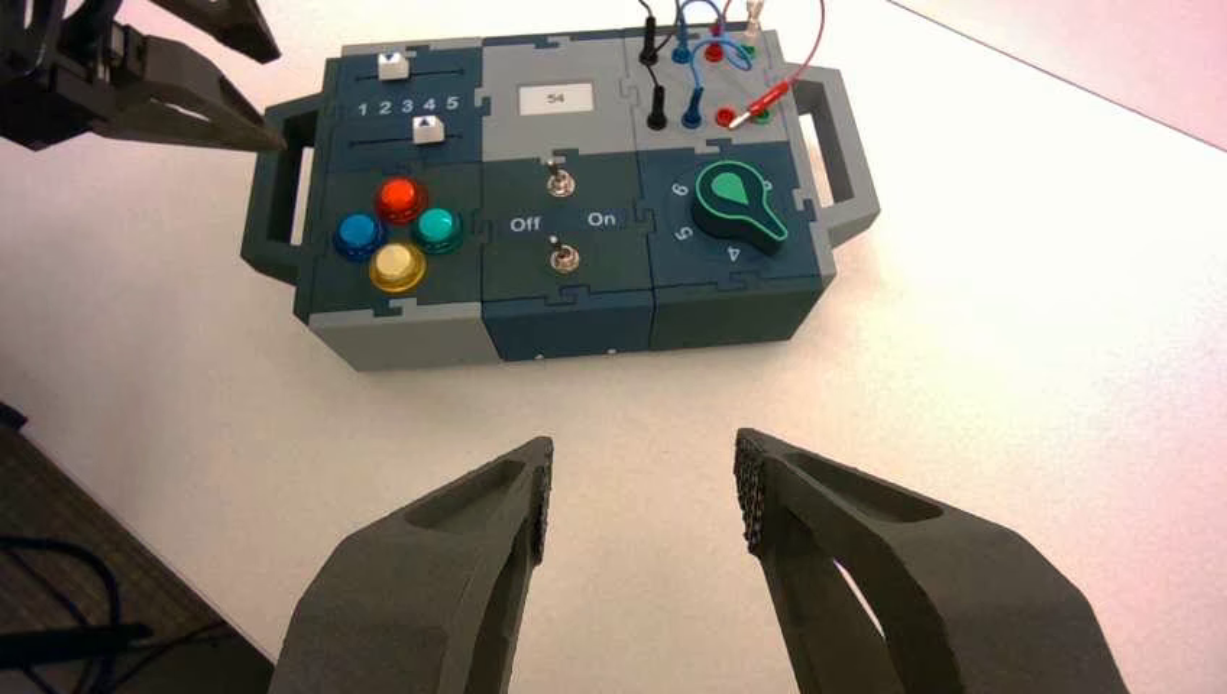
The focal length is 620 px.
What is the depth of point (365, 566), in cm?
7.7
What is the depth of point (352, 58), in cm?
42.1
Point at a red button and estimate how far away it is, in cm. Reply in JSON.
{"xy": [402, 194], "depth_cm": 36.8}
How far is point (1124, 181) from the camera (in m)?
0.481
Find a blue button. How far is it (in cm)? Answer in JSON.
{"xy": [359, 237], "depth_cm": 35.9}
